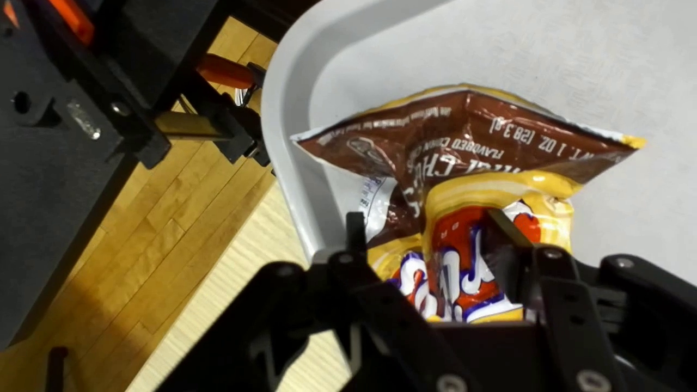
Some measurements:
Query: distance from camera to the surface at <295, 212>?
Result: 19.8 centimeters.
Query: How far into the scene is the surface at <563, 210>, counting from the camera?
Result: 17.0 centimeters.
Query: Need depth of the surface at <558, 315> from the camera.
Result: 8.7 centimeters.
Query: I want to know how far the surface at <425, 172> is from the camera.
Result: 15.1 centimeters.
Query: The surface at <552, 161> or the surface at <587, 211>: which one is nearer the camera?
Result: The surface at <552, 161>.
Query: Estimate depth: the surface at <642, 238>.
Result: 17.8 centimeters.
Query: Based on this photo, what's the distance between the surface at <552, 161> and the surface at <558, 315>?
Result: 6.5 centimeters.
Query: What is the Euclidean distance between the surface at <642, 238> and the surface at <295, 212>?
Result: 16.0 centimeters.
